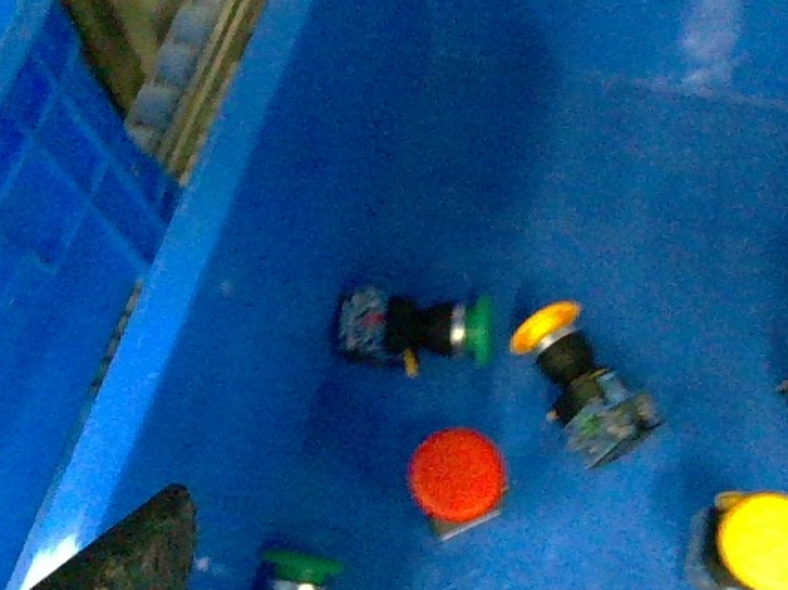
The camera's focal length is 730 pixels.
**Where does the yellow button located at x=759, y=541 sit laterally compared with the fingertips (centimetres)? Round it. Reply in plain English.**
I need to move sideways to line up with the yellow button located at x=759, y=541, and the move is 12 centimetres to the right.

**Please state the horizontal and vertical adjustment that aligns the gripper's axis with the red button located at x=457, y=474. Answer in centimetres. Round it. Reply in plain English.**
Aligning the claw with the red button located at x=457, y=474 in the gripper's frame takes 1 centimetre to the right and 12 centimetres down.

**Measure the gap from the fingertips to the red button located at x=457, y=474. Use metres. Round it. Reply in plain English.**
The straight-line distance between the gripper tips and the red button located at x=457, y=474 is 0.19 metres.

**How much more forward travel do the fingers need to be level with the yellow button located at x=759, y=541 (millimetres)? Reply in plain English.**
The yellow button located at x=759, y=541 lies ahead of the gripper tips, along the gripper axis, by 132 millimetres.

